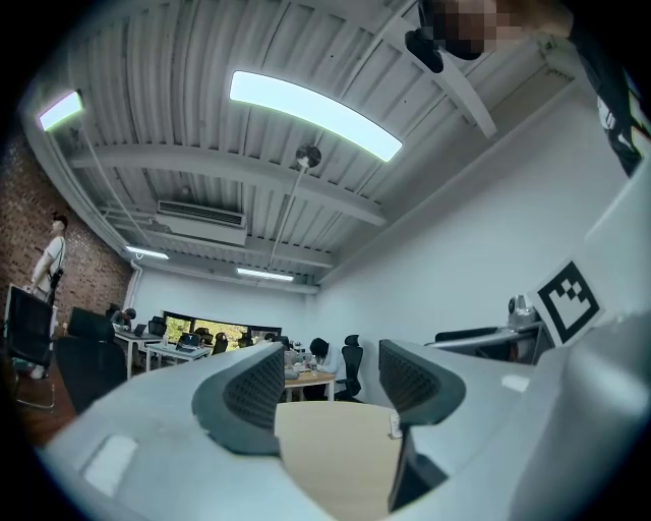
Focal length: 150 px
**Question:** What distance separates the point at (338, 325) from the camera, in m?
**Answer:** ~2.94 m.

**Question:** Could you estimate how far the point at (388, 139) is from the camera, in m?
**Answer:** ~0.80 m.

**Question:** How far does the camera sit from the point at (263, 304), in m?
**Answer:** ~4.02 m.

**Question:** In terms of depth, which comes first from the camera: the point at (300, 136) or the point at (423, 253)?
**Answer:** The point at (300, 136).

